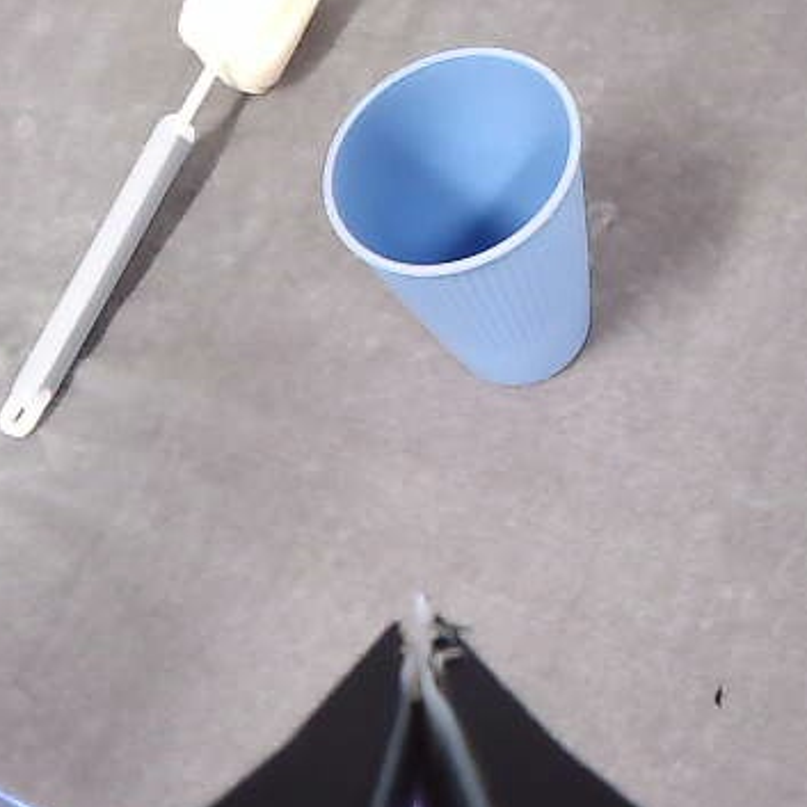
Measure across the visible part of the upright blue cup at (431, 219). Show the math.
Physical size ≈ 7.7 cm
Endpoints: (332, 227), (583, 209)
Size in pixels = sqrt((583 - 332)^2 + (227 - 209)^2) = 252 px
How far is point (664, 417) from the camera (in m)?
0.380
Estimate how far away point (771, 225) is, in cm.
39.6
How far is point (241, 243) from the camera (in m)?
0.471
